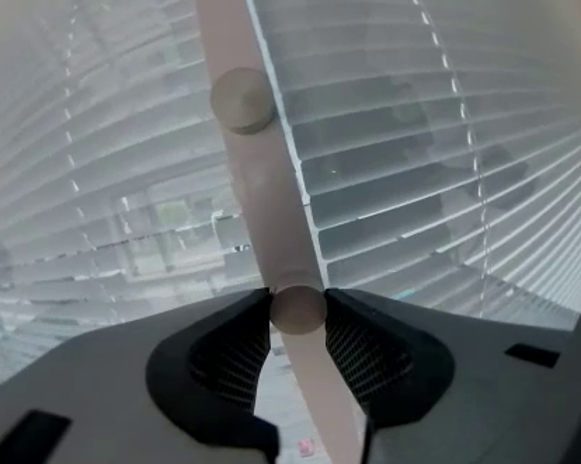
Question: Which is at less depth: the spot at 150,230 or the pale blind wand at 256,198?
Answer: The pale blind wand at 256,198.

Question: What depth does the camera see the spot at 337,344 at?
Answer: 9.6 centimetres.

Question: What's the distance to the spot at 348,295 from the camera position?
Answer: 9.1 centimetres.

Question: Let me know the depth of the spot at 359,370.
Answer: 8.1 centimetres.

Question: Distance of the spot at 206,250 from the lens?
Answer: 13.6 centimetres.

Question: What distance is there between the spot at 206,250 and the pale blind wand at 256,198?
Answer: 5.9 centimetres.

